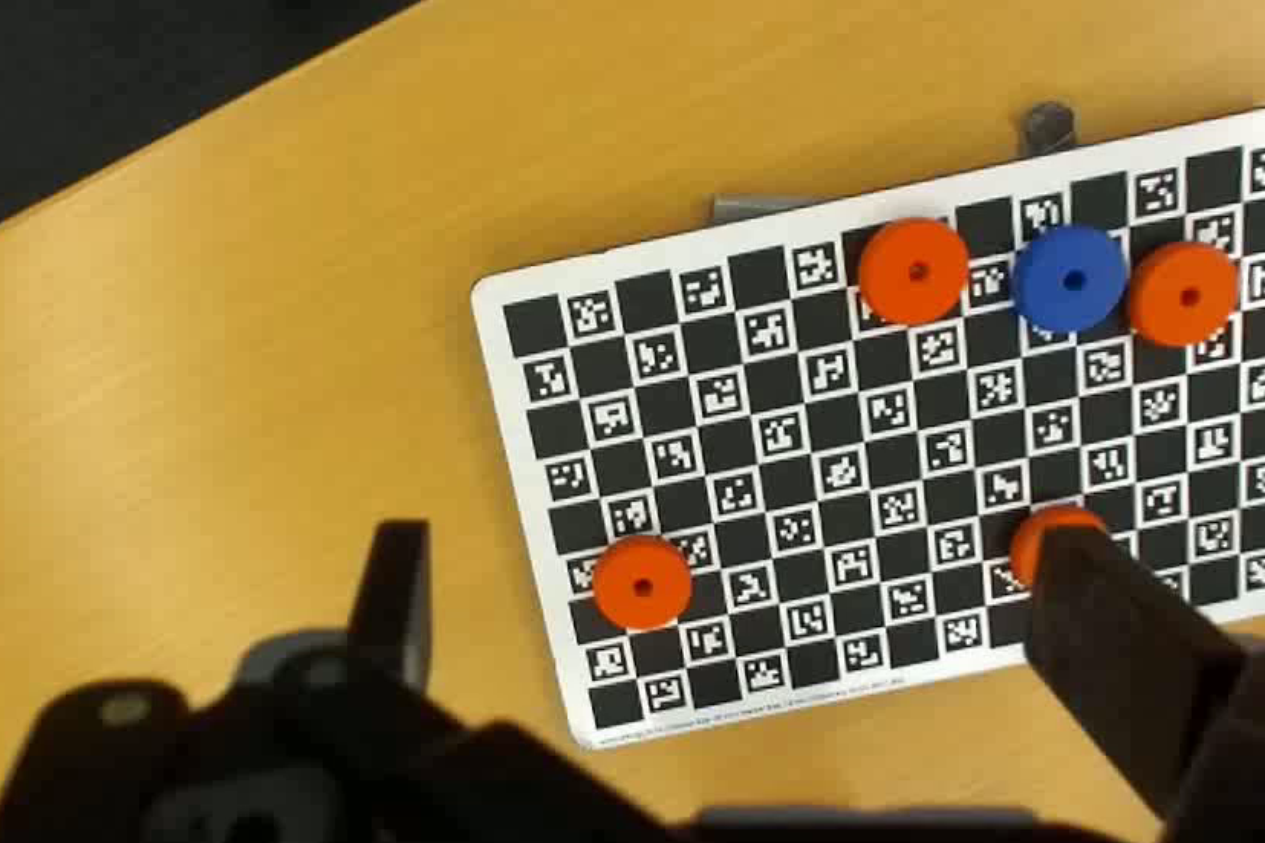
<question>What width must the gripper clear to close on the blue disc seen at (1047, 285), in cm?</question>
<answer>3.8 centimetres</answer>
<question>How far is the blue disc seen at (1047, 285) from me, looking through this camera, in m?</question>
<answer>0.386 metres</answer>
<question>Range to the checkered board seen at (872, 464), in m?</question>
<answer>0.416 metres</answer>
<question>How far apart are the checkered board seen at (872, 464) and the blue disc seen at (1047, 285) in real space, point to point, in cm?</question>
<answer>8.6 centimetres</answer>
